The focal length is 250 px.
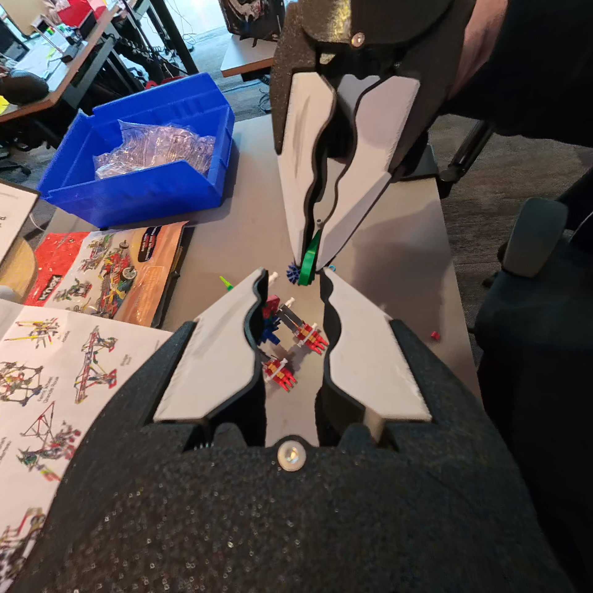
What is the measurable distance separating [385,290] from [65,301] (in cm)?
50.9

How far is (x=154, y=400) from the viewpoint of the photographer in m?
0.066

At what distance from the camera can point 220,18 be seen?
3.178m

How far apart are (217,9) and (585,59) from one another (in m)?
4.894

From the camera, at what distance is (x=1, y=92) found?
144.1cm

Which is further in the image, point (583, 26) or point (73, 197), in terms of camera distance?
point (73, 197)

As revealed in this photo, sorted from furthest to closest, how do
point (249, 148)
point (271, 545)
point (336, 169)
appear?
point (249, 148) → point (336, 169) → point (271, 545)

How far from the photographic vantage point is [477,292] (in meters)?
1.183

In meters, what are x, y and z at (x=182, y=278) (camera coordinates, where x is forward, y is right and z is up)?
(0.389, -0.177, 0.028)

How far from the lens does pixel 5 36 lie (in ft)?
8.524

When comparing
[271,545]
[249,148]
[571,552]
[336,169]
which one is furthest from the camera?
[249,148]

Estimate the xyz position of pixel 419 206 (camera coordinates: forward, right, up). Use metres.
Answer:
(0.337, 0.167, 0.122)

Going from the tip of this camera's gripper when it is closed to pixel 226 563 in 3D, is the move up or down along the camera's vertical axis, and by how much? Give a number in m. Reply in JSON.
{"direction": "down", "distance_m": 0.057}

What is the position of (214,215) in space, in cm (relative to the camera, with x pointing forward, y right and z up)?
(42.7, -14.0, 13.9)

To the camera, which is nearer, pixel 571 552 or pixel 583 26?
pixel 583 26

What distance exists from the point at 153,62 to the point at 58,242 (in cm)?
301.7

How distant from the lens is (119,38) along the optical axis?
200.7cm

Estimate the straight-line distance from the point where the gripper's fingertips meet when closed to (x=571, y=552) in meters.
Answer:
0.284

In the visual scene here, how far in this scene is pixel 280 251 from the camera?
1.196ft

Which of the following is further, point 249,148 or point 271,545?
point 249,148

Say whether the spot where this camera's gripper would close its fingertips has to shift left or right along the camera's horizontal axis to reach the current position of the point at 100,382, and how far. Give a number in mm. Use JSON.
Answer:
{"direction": "left", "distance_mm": 159}

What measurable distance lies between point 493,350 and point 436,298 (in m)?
0.100

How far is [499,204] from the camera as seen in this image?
132.9 centimetres

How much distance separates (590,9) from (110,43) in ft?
9.873

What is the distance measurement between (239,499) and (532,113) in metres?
0.288

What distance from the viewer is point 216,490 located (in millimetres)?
46

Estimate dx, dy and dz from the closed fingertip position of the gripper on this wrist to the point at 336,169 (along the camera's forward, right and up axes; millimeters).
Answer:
(248, 64, 188)
